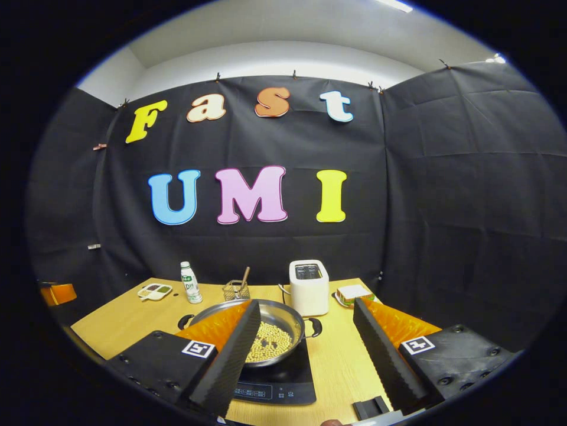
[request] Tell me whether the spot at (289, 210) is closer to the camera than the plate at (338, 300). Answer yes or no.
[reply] No
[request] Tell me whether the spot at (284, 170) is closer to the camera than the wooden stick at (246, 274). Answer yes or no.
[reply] No
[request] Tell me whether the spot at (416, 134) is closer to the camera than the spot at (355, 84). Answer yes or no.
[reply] Yes
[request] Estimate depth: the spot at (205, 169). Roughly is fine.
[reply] 0.95 metres
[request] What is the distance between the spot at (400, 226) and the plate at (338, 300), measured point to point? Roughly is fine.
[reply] 0.61 metres
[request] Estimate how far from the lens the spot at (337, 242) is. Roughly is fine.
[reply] 1.01 metres
